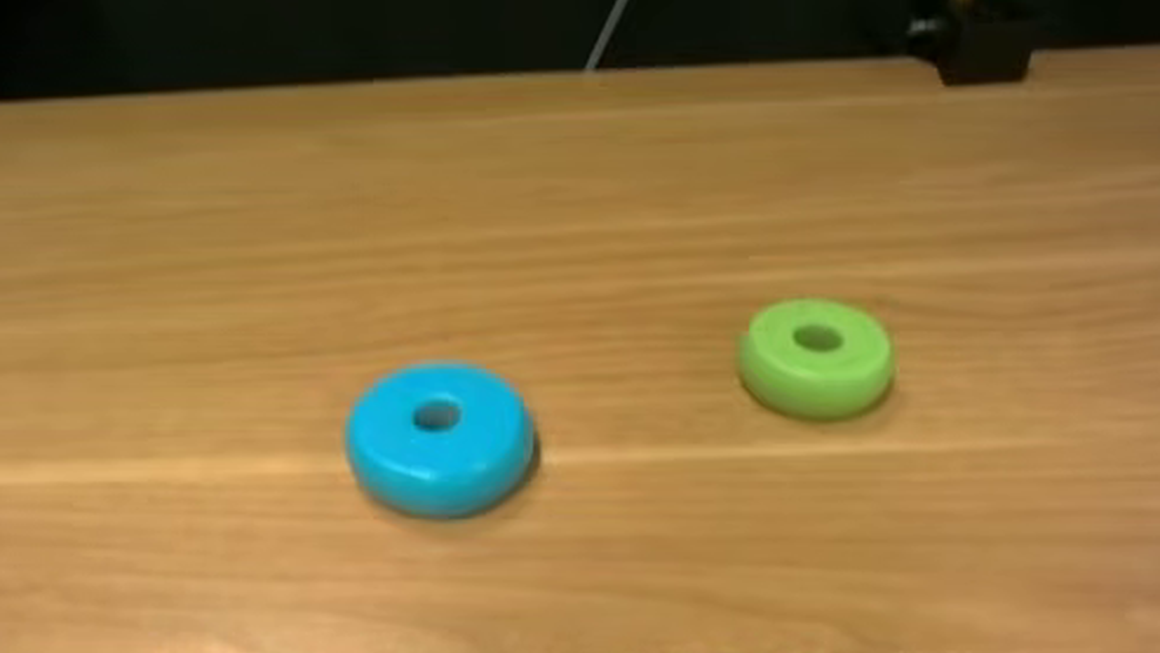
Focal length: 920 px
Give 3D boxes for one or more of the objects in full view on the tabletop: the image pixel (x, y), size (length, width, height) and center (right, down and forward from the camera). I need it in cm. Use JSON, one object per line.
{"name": "blue ring", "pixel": [428, 440], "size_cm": [5.7, 5.5, 2.0], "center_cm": [-4.5, 4.0, 29.7]}

